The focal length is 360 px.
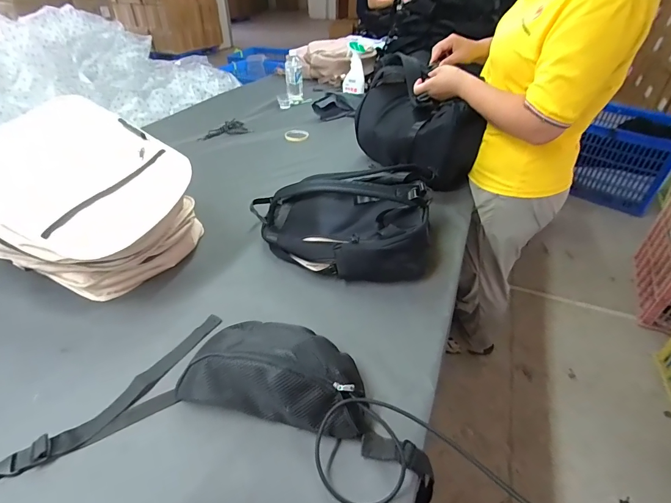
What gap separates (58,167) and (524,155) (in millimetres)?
1033

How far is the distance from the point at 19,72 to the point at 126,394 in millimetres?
1572

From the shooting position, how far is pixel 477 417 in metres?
1.301

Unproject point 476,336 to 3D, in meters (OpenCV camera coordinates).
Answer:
(0.555, 0.333, 1.426)

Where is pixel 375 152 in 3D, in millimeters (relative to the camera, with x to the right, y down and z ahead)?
(129, -322, 1180)

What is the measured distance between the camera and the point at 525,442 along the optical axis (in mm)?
1255

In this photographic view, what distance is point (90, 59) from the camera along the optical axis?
7.121 ft

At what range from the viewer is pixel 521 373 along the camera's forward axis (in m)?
1.438

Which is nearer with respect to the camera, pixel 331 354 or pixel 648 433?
pixel 331 354

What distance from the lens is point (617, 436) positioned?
1.245 meters

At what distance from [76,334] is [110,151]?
13.42 inches

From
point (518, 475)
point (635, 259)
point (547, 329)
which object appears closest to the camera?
point (518, 475)

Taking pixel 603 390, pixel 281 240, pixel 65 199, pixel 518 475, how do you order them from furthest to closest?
pixel 603 390 → pixel 518 475 → pixel 281 240 → pixel 65 199

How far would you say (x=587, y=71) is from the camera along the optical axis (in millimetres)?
731

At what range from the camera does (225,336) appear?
21.78 inches

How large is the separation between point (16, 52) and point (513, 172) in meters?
1.880

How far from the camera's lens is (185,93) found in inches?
70.94

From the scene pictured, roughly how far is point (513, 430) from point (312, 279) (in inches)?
40.98

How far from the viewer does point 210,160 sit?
1292 mm

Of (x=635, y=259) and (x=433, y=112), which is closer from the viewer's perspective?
(x=433, y=112)

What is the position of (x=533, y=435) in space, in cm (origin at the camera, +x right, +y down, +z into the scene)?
(69.5, 64.7, 127.2)

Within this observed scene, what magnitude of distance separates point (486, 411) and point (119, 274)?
1.271 meters

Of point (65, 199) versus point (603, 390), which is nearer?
point (65, 199)
